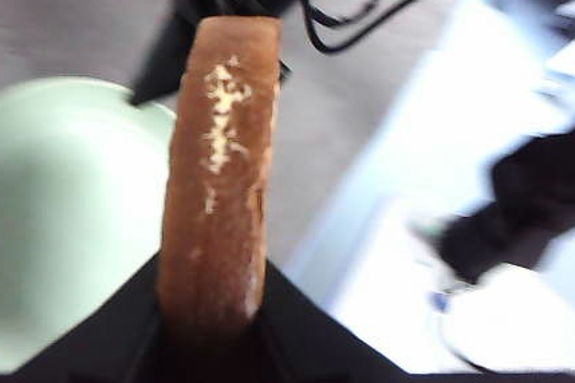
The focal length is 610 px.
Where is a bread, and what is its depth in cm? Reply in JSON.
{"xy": [213, 240], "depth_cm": 8.9}
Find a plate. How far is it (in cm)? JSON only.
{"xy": [31, 205], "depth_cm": 42.2}
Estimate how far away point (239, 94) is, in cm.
9.5
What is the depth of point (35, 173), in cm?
43.4
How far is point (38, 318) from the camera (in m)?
0.389
